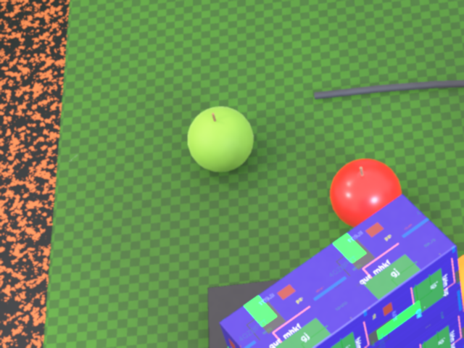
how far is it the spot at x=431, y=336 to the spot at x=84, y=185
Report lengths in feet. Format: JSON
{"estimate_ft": 1.4}

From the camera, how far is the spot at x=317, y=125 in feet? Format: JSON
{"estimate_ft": 4.9}

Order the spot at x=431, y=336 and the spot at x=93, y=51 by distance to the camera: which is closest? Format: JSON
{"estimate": "spot at x=431, y=336"}

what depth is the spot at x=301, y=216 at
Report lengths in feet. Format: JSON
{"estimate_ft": 4.7}

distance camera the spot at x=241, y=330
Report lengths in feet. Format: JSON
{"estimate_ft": 3.6}

